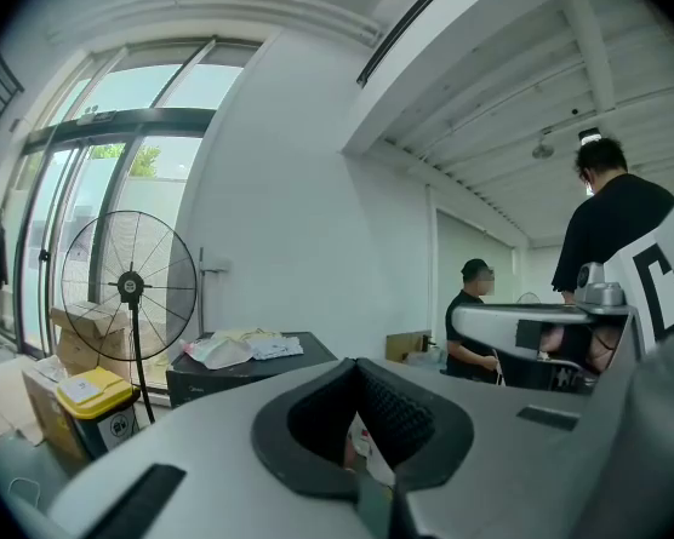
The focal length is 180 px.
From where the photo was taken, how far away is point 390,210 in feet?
5.469

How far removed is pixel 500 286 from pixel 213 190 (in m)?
4.678

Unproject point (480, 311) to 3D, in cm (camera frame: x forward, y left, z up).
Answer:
(9.9, -9.4, -2.8)

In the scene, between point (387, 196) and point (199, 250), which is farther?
point (387, 196)

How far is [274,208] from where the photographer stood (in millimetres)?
1244

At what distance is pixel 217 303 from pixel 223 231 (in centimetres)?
46.3

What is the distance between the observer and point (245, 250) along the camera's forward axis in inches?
45.53

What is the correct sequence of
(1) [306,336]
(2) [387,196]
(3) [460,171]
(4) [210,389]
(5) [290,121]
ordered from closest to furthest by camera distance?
(4) [210,389] → (1) [306,336] → (5) [290,121] → (2) [387,196] → (3) [460,171]

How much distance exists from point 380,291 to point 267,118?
1762mm

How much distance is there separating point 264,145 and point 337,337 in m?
1.590

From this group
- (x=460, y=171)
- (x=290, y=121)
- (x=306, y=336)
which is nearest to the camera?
(x=306, y=336)

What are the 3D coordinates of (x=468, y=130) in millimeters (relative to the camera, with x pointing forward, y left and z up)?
(1224, -1199, 1326)

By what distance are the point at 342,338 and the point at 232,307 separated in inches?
32.94

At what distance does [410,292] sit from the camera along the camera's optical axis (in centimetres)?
171.0

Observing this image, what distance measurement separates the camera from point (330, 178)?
56.18 inches

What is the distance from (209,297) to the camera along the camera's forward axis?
1.045 metres

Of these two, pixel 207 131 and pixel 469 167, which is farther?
pixel 469 167

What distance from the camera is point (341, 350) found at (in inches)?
54.51

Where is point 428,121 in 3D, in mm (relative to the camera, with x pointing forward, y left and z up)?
(1259, -787, 1332)

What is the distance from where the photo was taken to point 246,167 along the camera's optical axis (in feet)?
3.834

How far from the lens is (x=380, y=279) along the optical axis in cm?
156.6

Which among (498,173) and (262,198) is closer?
(262,198)

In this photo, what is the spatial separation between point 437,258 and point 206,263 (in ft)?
6.945
